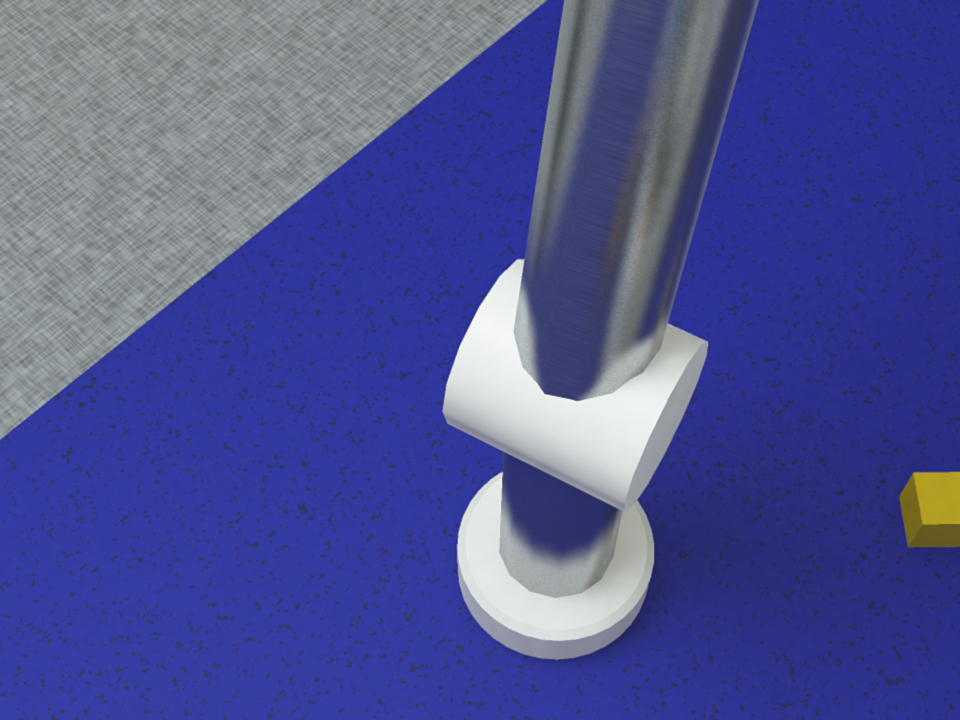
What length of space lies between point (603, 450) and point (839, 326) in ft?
1.078

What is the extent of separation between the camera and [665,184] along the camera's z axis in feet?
1.548

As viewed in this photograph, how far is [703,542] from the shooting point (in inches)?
30.58

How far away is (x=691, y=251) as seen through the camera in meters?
0.870

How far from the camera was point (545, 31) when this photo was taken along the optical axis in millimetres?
957

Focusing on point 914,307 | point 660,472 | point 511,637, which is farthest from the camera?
point 914,307

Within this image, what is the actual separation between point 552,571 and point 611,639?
0.222ft

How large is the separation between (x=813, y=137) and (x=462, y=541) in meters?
0.358

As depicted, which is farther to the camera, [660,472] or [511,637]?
[660,472]

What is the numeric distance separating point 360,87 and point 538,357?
165.9 centimetres

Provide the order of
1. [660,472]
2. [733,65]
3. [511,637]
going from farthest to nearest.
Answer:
[660,472], [511,637], [733,65]

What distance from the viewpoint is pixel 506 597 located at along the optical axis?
72.4 centimetres

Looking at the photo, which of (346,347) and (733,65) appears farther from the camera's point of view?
(346,347)

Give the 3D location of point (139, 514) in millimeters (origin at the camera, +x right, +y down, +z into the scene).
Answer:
(-180, 82, 783)

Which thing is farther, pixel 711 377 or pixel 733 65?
pixel 711 377

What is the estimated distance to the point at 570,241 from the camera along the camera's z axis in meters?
0.499

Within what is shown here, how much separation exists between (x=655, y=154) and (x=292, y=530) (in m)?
0.385

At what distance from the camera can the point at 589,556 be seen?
687mm

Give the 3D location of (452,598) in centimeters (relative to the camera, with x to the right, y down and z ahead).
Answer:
(-1.4, 12.2, 76.0)

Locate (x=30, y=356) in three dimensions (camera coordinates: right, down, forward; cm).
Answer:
(-58.2, -0.5, 192.1)

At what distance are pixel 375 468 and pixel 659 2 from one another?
16.84 inches

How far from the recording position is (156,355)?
2.732 feet

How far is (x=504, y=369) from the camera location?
1.865 ft
